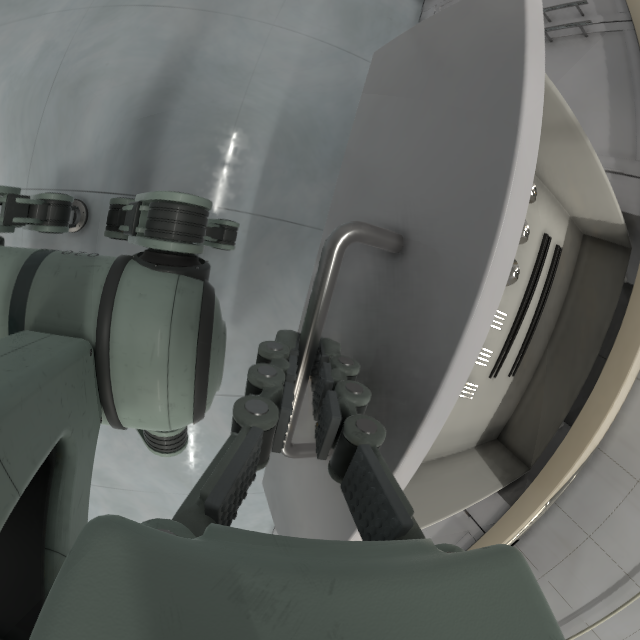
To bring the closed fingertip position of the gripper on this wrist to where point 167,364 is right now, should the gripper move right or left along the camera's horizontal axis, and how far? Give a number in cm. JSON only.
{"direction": "left", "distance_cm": 16.8}

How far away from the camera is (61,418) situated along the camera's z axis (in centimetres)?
16.5

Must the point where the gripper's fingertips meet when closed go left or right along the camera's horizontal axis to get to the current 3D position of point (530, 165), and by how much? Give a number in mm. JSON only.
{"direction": "right", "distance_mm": 91}

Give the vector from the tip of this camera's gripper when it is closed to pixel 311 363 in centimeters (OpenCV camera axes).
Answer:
(0.3, -0.2, 0.1)

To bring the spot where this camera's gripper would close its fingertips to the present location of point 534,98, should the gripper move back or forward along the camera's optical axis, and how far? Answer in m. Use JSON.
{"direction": "back", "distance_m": 0.077}

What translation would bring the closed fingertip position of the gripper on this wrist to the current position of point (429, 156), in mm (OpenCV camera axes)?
(63, -106, -25)

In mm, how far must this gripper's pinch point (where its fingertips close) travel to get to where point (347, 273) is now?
74

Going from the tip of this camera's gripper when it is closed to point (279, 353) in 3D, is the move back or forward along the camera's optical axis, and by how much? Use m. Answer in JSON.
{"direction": "back", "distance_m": 0.020}

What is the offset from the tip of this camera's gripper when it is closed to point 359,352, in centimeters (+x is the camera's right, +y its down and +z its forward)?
(3.0, -0.5, 1.9)

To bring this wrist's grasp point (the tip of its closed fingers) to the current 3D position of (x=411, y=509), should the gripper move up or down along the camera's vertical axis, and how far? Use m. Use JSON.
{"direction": "down", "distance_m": 0.025}

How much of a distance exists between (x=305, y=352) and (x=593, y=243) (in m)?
0.57

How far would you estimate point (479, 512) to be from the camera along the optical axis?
1.313 ft

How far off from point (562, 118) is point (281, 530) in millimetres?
471

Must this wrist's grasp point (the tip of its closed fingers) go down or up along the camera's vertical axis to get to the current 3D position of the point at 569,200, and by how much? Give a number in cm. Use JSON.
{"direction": "up", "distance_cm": 19.4}

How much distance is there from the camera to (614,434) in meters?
0.51

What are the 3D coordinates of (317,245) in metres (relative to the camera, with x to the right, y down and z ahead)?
(-0.008, -0.228, 0.868)

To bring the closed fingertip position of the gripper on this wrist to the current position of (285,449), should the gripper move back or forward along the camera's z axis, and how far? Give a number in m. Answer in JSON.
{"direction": "forward", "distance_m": 0.019}

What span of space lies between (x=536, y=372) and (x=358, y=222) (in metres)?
0.54

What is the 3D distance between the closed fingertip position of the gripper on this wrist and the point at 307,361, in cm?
0.4

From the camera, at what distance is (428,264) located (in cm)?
12.2
